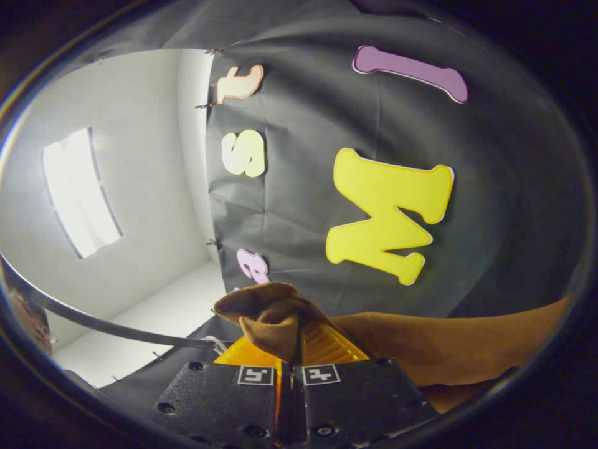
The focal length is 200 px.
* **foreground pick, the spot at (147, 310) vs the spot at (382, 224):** the spot at (382, 224)
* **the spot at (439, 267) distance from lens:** 40.7 cm
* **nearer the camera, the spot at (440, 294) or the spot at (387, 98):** the spot at (387, 98)
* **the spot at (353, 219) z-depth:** 52.8 cm
